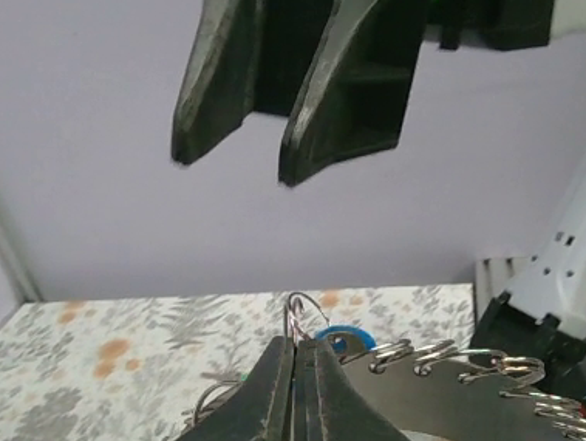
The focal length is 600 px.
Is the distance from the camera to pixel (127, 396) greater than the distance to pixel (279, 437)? Yes
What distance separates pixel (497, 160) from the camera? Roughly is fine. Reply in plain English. About 77 centimeters from the camera.
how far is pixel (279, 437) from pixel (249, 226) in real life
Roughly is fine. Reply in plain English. Looks like 80 centimeters.
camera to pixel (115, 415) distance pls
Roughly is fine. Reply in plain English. I'd say 70 centimeters.
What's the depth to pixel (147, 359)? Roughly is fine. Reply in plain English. Looks like 78 centimeters.
